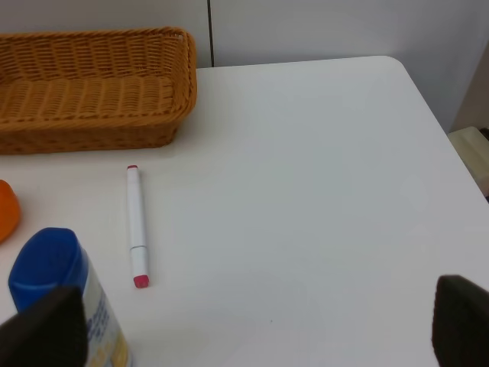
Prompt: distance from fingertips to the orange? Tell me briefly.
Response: About 15.6in.

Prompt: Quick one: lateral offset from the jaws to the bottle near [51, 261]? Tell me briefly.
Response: Roughly 4.1in to the left.

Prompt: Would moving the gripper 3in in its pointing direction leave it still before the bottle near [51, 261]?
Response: yes

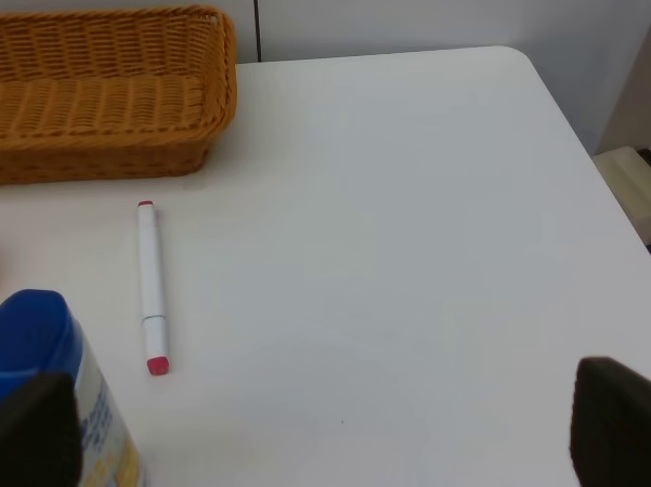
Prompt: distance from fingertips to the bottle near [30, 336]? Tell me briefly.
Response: About 6.7in.

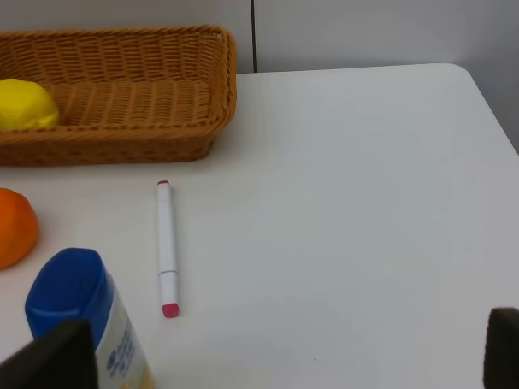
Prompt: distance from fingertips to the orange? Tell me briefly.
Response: About 15.1in.

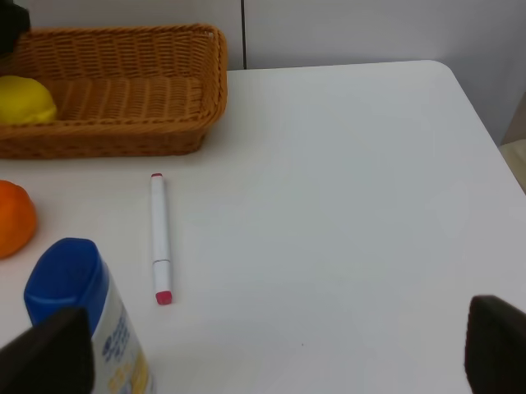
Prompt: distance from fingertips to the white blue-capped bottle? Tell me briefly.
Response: About 6.4in.

